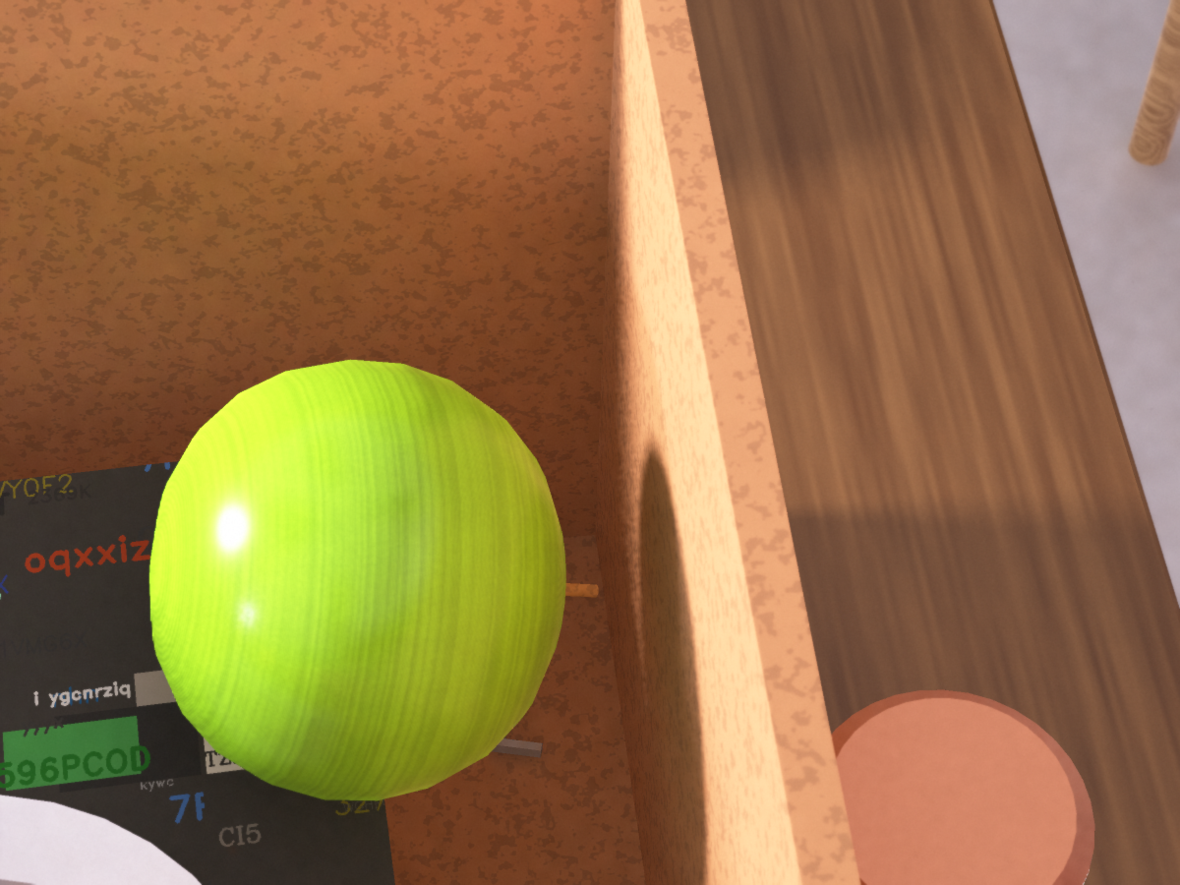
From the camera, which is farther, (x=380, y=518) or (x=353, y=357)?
(x=353, y=357)

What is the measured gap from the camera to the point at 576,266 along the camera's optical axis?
0.558m

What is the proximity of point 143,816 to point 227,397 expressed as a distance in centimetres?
11.5

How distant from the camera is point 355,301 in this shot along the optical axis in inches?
21.97

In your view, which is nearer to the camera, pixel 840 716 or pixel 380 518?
pixel 380 518

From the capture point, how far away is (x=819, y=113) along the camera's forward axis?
736 millimetres

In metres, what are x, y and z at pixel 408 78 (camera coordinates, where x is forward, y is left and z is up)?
(0.503, 0.036, 0.072)

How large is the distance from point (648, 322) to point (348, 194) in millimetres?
82

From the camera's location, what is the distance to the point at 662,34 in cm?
44.8

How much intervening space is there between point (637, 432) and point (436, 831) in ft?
0.425

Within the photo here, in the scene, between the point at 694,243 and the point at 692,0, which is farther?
the point at 692,0

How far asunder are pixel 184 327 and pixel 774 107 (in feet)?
0.786

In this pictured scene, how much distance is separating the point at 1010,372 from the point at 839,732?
0.235 metres

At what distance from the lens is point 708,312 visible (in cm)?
41.3

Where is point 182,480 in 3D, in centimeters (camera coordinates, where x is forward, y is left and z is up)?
(46.5, 7.5, -0.7)

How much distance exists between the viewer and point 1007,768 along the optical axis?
0.462 metres

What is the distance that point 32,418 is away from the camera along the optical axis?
57.8 centimetres

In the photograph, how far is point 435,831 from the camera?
59.7cm

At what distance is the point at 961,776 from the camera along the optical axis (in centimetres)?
46.1

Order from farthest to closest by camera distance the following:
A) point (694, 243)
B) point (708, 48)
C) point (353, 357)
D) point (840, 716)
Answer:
point (708, 48)
point (840, 716)
point (353, 357)
point (694, 243)

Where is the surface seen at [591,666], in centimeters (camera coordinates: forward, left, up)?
(62.4, 0.0, -5.5)

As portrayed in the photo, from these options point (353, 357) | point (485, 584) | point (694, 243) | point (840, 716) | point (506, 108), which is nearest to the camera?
point (694, 243)

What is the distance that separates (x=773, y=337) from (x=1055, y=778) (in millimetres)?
246
